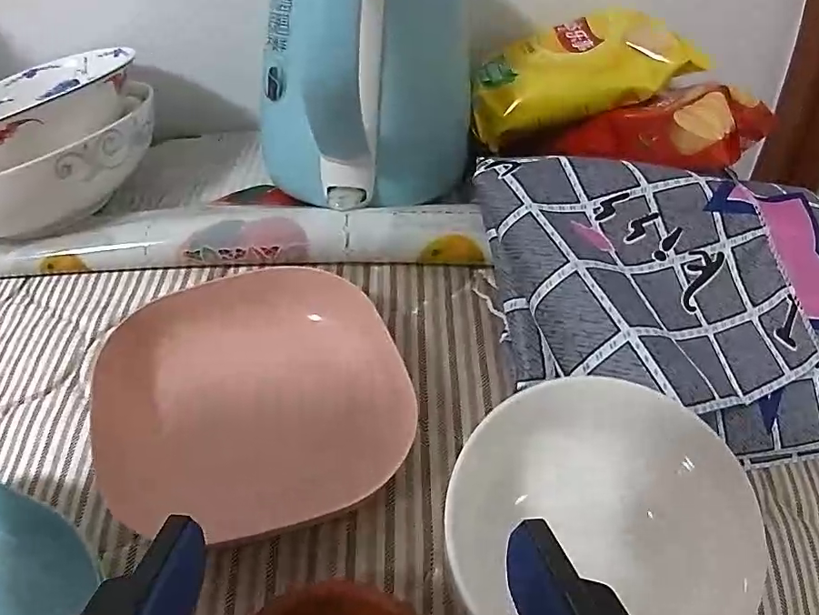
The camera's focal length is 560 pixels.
In a selfie-style mirrored version of this photo, is the pink plate at (x=256, y=400) on the right side? Format: JSON
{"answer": "yes"}

Moving sideways at a steady speed, the pink plate at (x=256, y=400) would exit the picture slowest by heading which way, right or left? Format: JSON
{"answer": "right"}

Suppose the grey checked cloth at (x=721, y=294) and a cup placed at the exact middle of the image trade positions. Which way does the grey checked cloth at (x=721, y=294) travel, right or left? Format: JSON
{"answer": "left"}

